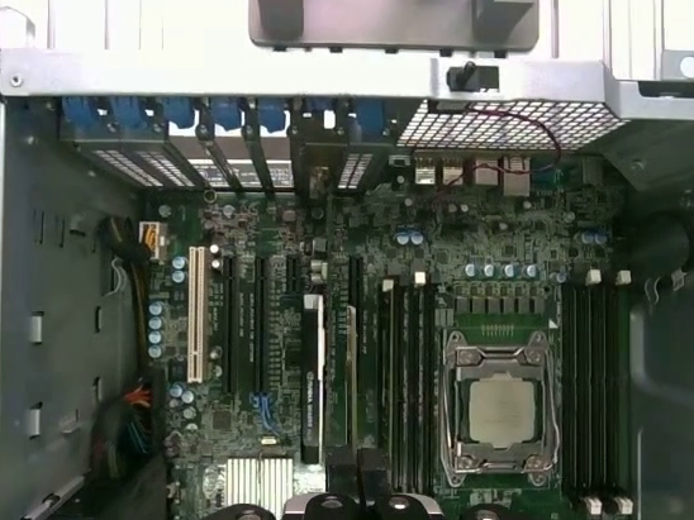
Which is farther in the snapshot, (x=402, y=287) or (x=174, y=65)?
(x=402, y=287)

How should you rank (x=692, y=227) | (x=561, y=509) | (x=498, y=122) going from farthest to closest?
(x=561, y=509) > (x=692, y=227) > (x=498, y=122)

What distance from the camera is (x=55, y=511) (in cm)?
20.5

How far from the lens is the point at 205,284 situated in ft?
1.044

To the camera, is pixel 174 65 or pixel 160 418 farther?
pixel 160 418

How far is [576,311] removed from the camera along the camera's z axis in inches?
13.49

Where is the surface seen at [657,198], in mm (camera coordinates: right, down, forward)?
(192, -38, 318)

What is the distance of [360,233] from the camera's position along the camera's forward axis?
0.337m

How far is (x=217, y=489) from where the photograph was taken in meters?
0.316

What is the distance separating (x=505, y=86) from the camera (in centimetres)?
19.1

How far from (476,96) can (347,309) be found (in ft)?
0.563

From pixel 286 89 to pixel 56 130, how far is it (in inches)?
4.32

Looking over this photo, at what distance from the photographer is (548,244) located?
34.6cm

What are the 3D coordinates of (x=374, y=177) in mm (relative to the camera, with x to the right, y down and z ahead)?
(16, -47, 293)

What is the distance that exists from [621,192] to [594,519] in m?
0.222

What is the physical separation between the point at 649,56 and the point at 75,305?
0.418 metres

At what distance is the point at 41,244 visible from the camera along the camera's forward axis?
20.5 centimetres

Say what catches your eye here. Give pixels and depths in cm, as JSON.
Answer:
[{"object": "stick", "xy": [351, 372], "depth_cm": 32.4}, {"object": "socket", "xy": [502, 410], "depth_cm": 32.8}]
